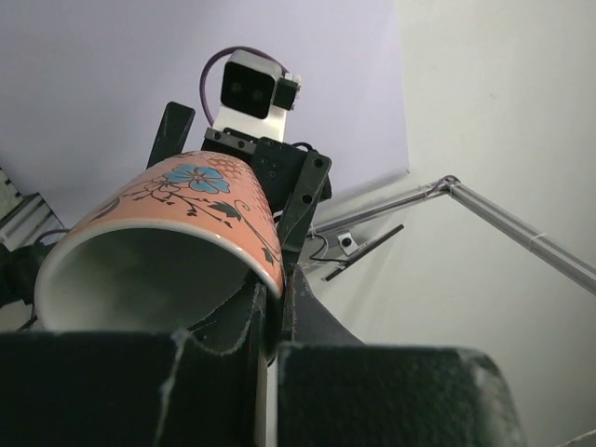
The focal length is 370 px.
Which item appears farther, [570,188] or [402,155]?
[570,188]

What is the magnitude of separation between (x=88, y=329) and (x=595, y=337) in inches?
84.28

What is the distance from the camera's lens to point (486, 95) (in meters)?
0.993

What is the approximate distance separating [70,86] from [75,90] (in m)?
0.012

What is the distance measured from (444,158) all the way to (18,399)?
1.144m

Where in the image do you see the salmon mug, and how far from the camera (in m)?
(176, 199), 0.119 m

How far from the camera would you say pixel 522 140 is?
1.086 m

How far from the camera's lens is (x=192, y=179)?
13.9 cm

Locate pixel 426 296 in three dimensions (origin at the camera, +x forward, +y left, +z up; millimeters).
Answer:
(1246, -444, -242)

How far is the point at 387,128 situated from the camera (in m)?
0.943

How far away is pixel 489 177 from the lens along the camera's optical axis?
1126 mm

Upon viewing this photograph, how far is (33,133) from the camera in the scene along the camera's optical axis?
0.724 meters

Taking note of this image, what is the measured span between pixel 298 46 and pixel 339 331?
0.808 metres

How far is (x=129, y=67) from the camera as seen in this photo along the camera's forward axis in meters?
0.705

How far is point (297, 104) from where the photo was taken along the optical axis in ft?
2.747

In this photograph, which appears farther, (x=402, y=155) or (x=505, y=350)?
(x=505, y=350)

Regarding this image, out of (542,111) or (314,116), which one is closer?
(314,116)

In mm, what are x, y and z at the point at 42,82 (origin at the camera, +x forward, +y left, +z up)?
(685, 483, 273)
